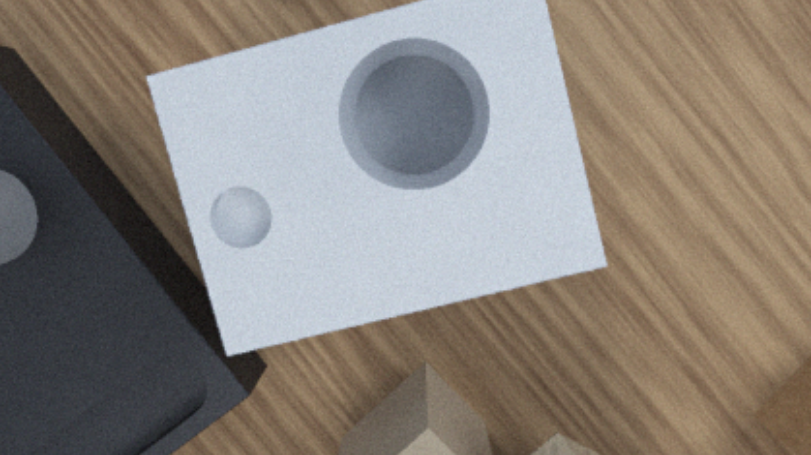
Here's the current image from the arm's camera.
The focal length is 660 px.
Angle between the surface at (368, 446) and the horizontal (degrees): 90 degrees
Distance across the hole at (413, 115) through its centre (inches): 1.6 inches
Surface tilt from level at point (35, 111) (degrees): 89 degrees
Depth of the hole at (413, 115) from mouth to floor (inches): 1.9 inches
